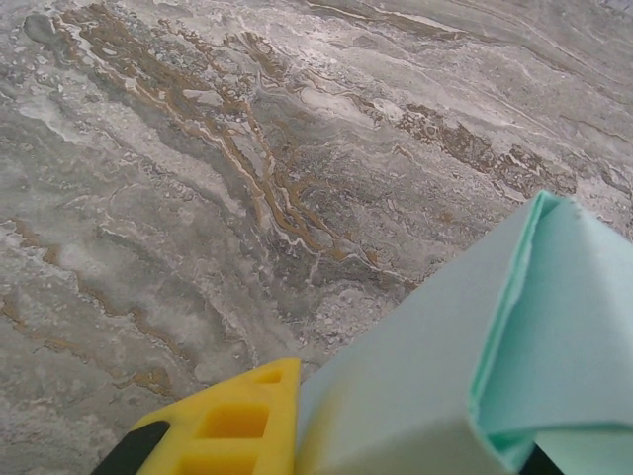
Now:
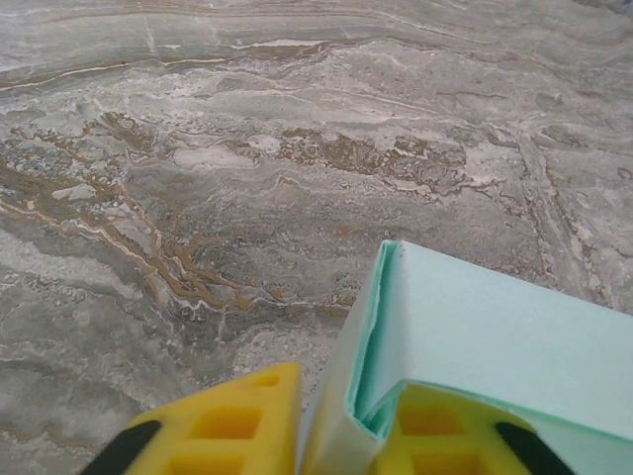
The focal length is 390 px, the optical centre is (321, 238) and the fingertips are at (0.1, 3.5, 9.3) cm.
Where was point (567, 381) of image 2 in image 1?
out of view
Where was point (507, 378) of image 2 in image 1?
out of view
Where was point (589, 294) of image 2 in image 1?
out of view
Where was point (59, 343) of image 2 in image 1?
[160, 234]
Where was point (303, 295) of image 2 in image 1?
[396, 266]
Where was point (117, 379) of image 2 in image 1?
[206, 286]
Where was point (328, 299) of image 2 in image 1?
[420, 278]
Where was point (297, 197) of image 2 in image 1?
[408, 170]
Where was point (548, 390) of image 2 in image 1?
out of view
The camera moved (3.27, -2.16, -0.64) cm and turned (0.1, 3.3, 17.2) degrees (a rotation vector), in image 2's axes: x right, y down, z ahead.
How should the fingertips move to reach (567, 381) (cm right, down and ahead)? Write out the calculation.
In image 1: out of view, so can't triangulate
Estimated depth: about 7.8 cm
Right of the camera = (x - centre x) * depth / focal length = (567 - 321) * 7.8 / 390 = 4.9 cm
Down from the camera = (y - centre y) * depth / focal length = (381 - 238) * 7.8 / 390 = 2.9 cm
From the fingertips = (right, down, depth) - fingertips = (4.9, 2.9, 7.8) - (0.1, 3.5, 9.3) = (4.8, -0.6, -1.5) cm
Is that point where the fingertips would close? maybe
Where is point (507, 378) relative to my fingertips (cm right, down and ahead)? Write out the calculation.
In image 1: out of view, so can't triangulate
Estimated depth: about 7.3 cm
Right of the camera = (x - centre x) * depth / focal length = (507 - 321) * 7.3 / 390 = 3.5 cm
Down from the camera = (y - centre y) * depth / focal length = (378 - 238) * 7.3 / 390 = 2.6 cm
From the fingertips = (right, down, depth) - fingertips = (3.5, 2.6, 7.3) - (0.1, 3.5, 9.3) = (3.4, -0.9, -2.0) cm
Is that point where the fingertips would close? maybe
